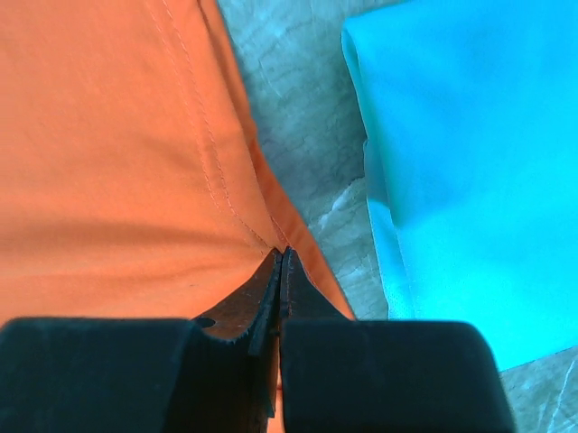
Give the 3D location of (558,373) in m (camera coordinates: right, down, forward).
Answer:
(0.197, 0.119, 0.263)

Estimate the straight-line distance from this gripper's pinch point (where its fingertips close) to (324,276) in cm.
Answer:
5.1

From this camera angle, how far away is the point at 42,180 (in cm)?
15.1

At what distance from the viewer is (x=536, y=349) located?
0.644 ft

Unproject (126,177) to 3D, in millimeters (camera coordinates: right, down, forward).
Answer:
(-74, -16, 154)

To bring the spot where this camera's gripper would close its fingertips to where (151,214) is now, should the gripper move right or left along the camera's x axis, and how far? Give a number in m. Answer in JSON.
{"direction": "left", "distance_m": 0.060}

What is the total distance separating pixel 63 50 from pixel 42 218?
0.073 metres

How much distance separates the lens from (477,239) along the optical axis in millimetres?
159

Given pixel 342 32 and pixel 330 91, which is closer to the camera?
pixel 342 32

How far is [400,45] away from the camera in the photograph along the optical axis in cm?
12.4

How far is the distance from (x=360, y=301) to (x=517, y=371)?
14.8 centimetres

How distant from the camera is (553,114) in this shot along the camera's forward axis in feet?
0.457

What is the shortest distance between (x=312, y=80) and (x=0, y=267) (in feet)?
0.553

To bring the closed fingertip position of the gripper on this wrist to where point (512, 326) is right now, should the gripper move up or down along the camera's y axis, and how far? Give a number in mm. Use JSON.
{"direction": "down", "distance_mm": 41}

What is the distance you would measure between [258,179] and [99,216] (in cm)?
7.3

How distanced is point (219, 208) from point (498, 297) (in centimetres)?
14.4

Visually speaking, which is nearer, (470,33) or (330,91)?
(470,33)

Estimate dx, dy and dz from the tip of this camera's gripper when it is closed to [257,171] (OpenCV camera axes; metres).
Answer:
(-0.012, -0.038, 0.011)

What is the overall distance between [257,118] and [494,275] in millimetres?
134

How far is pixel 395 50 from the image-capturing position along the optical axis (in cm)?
12.4

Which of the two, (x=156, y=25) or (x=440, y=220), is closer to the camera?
(x=156, y=25)

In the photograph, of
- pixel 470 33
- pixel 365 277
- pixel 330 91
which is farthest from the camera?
pixel 365 277

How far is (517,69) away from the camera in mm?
131

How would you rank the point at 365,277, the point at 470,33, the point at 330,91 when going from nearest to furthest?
1. the point at 470,33
2. the point at 330,91
3. the point at 365,277

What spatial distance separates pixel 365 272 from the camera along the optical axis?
0.199 m

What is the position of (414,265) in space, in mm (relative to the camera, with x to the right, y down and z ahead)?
(54, 23, 163)

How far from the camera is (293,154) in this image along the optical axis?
16.2 centimetres
